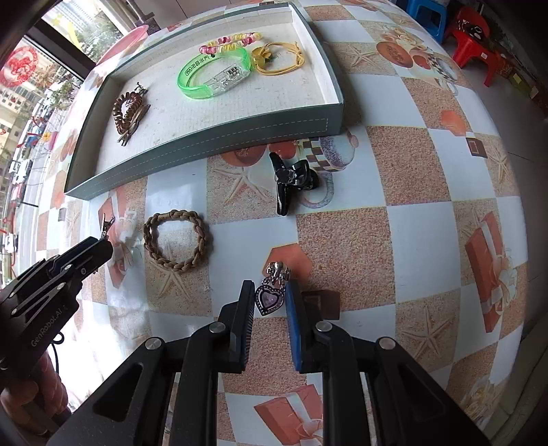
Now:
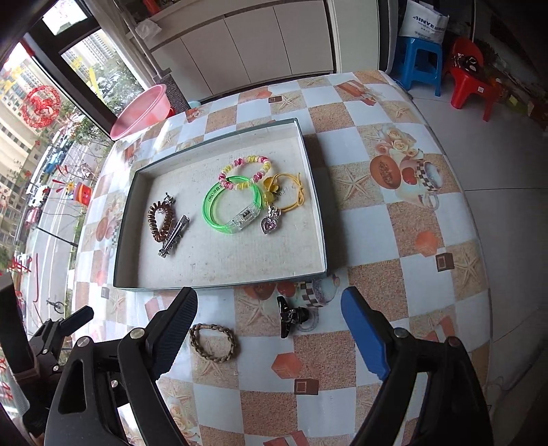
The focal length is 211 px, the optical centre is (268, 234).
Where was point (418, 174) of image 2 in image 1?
[430, 63]
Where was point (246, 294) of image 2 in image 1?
[224, 161]
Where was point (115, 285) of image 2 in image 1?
[67, 189]
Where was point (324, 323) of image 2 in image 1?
[343, 196]
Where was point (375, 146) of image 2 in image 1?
[380, 34]
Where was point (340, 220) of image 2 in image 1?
[349, 81]
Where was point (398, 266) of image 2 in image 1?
[427, 136]
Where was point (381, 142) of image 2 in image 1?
[386, 33]
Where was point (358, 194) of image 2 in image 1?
[366, 64]
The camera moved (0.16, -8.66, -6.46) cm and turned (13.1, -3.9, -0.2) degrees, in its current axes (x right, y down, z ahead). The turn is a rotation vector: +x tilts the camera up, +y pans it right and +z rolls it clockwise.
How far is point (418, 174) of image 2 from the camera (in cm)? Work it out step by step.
In image 1: (430, 63)
Lens distortion: too large to triangulate
Depth ~ 21.5 cm
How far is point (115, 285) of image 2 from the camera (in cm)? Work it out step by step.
In image 1: (67, 189)
Lens distortion: too large to triangulate
Depth ~ 24.1 cm
